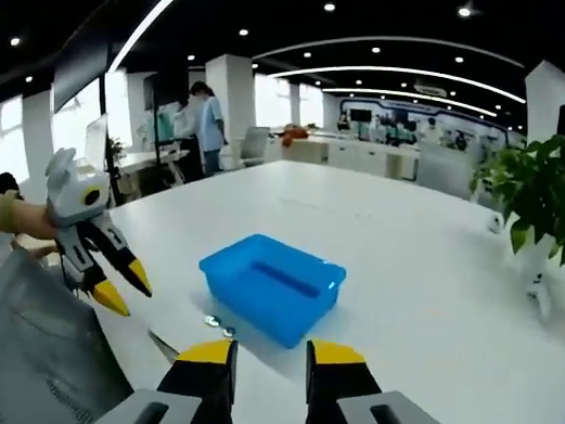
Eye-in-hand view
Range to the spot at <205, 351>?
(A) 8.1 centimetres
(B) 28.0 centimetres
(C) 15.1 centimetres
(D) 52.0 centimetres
(A)
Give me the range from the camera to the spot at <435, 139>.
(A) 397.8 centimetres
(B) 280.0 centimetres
(A)
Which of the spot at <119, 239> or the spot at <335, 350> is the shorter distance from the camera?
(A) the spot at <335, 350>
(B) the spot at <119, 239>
(A)
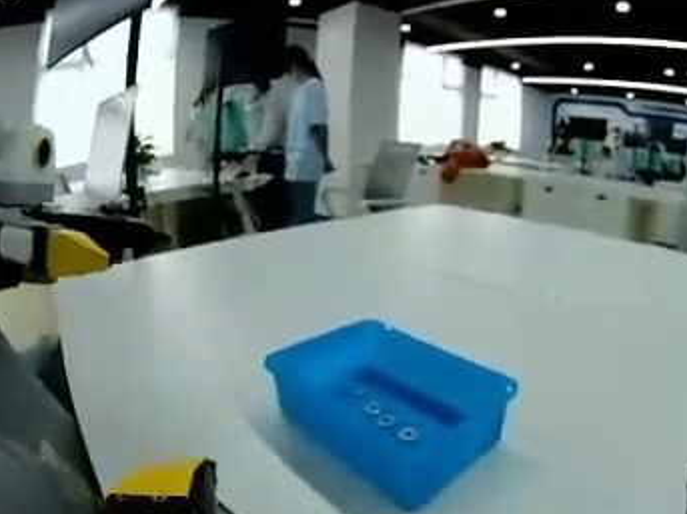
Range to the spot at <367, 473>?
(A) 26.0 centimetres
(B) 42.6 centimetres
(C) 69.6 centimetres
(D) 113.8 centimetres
(A)
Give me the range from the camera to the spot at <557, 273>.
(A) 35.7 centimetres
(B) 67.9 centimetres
(B)
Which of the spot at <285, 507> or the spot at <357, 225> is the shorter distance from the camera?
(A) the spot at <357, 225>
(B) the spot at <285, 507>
(B)
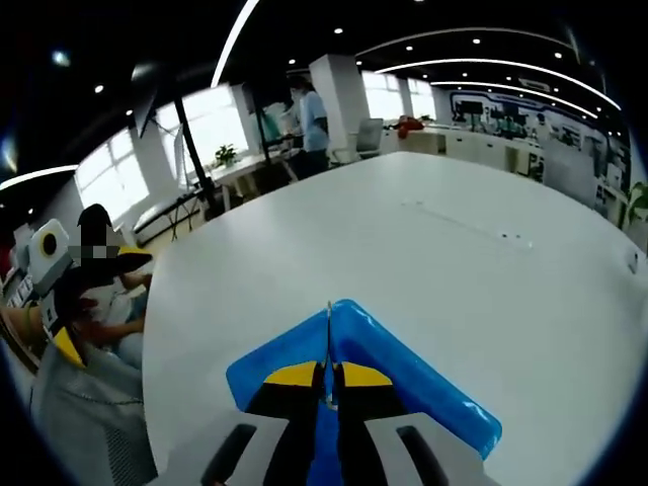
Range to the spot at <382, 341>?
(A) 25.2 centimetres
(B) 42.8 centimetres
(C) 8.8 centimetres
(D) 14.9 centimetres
(D)
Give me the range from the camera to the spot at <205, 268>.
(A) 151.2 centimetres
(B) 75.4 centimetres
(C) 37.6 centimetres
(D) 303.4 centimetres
(C)
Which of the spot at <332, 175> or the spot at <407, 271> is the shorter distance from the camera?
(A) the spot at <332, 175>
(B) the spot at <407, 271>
(B)
